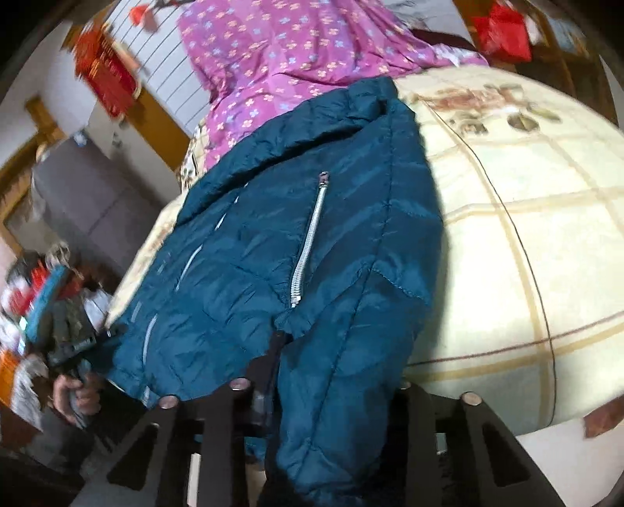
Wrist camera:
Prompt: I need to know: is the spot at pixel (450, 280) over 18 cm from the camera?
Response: Nope

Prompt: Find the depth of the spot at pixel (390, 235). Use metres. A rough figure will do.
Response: 0.12

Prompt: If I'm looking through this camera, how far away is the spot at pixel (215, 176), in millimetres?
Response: 418

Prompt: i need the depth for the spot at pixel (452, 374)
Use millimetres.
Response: 88

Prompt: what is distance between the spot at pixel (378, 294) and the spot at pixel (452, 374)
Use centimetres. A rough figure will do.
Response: 5

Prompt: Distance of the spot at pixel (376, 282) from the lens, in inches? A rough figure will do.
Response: 4

